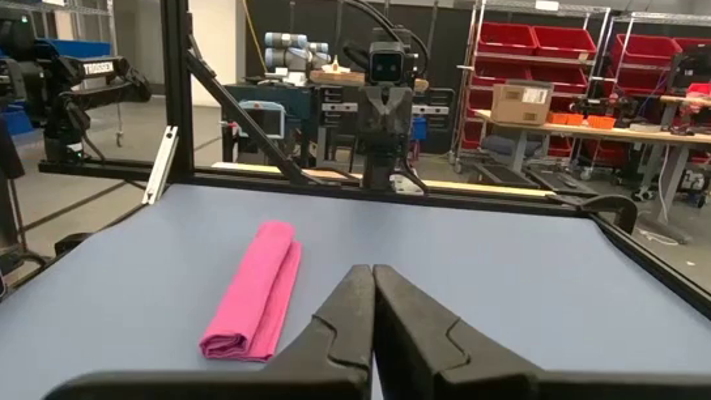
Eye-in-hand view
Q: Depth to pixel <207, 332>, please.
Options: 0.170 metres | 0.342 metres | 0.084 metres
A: 0.342 metres
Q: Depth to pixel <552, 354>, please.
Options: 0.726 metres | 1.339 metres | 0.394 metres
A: 0.394 metres
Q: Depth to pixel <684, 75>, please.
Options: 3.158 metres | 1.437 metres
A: 3.158 metres
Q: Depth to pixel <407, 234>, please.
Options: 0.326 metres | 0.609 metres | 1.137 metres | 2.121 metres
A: 0.609 metres
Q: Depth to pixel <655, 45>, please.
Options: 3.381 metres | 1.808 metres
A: 3.381 metres
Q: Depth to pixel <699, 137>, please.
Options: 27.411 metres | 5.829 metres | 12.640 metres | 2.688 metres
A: 2.688 metres
